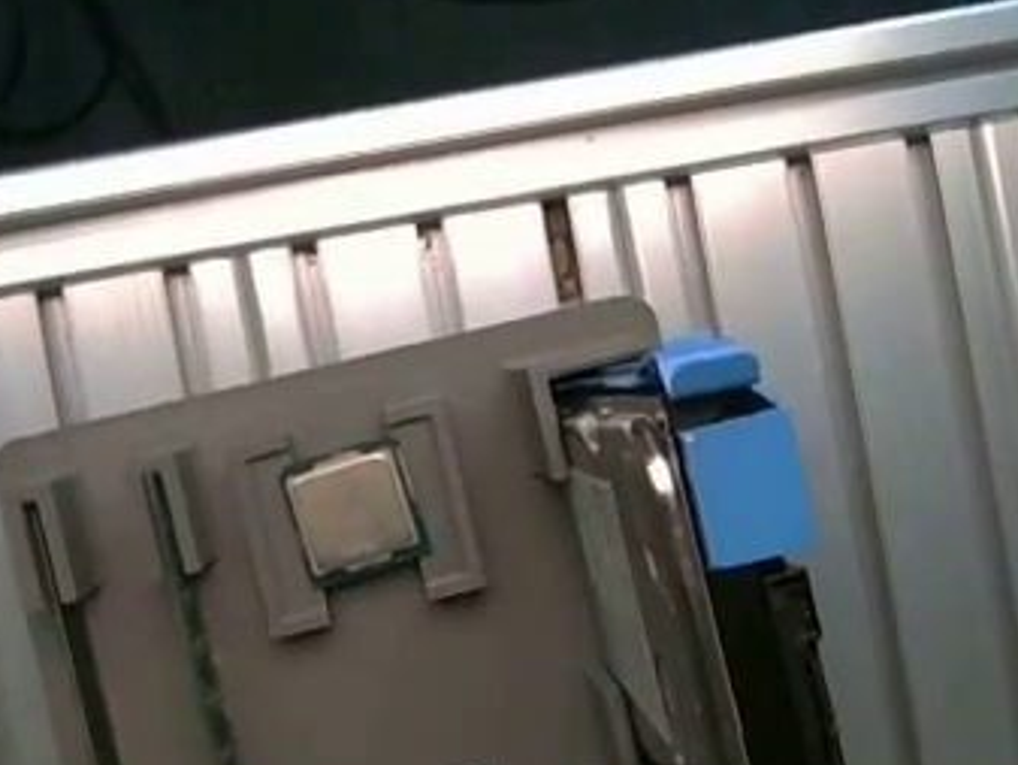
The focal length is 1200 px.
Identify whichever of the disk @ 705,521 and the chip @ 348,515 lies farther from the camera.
The chip is the more distant one.
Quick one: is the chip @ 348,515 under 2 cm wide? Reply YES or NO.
NO.
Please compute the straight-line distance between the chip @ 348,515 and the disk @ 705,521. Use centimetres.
Around 15.9 cm, point to point.
